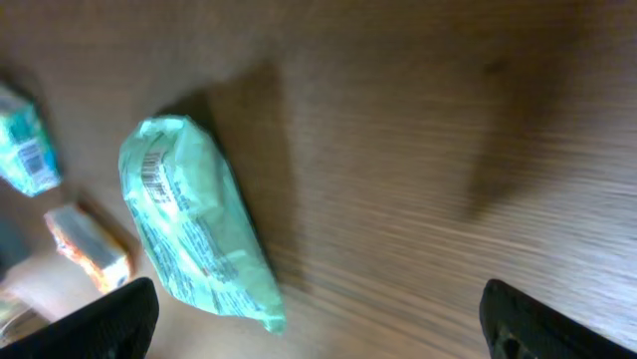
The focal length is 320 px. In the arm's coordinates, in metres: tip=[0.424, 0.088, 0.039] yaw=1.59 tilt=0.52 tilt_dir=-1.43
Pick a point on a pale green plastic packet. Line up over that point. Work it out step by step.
Pale green plastic packet: pixel (182, 198)
Spot straight below the gripper: (373, 216)
Offset right in the image ~ -0.073 m
Offset up in the image ~ 0.003 m
Image right, in the arm's axes = (cos(yaw), sin(yaw)) = (cos(1.59), sin(1.59)) = (-0.019, 1.000)
Image up, in the arm's axes = (-sin(yaw), cos(yaw)) = (-1.000, -0.019)
Move = offset right * image right + offset up * image up = -0.073 * (-0.019, 1.000) + 0.003 * (-1.000, -0.019) = (-0.002, -0.073) m
Target = tip + move = (0.424, 0.088) + (-0.002, -0.073) = (0.422, 0.015) m
Length of the move = sqrt((-0.002)**2 + (-0.073)**2) = 0.073 m
Lined up before moving (within 0.02 m)? 0.073 >= 0.02, so no
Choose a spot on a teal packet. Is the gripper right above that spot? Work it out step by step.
Teal packet: pixel (27, 156)
Spot straight below the gripper: (373, 216)
Offset right in the image ~ -0.271 m
Offset up in the image ~ -0.027 m, after correcting for the viewing angle (in raw pixels, the point is above the landing spot)
Image right, in the arm's axes = (cos(yaw), sin(yaw)) = (cos(1.59), sin(1.59)) = (-0.019, 1.000)
Image up, in the arm's axes = (-sin(yaw), cos(yaw)) = (-1.000, -0.019)
Move = offset right * image right + offset up * image up = -0.271 * (-0.019, 1.000) + (-0.027) * (-1.000, -0.019) = (0.032, -0.270) m
Target = tip + move = (0.424, 0.088) + (0.032, -0.270) = (0.456, -0.182) m
Length of the move = sqrt(0.032**2 + (-0.270)**2) = 0.272 m
Lined up (within 0.02 m)? 0.272 >= 0.02, so no
